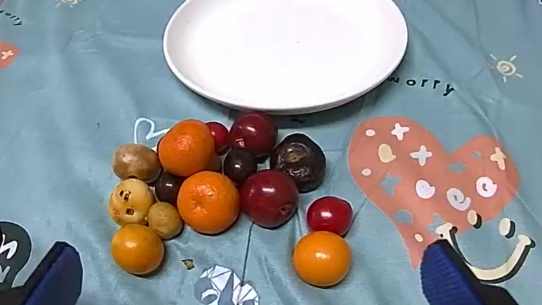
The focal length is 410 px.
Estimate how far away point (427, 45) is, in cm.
40.8
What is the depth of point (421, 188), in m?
0.300
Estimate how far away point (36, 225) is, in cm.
31.5
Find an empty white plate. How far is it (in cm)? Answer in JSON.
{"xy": [286, 38], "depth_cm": 44.0}
